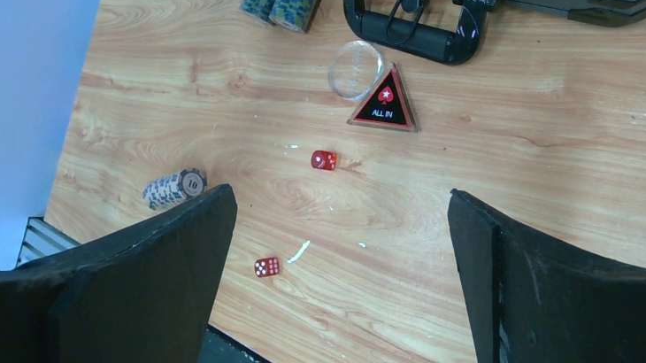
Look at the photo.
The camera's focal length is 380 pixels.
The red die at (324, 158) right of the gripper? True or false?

false

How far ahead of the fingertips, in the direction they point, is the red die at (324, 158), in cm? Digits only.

13.7

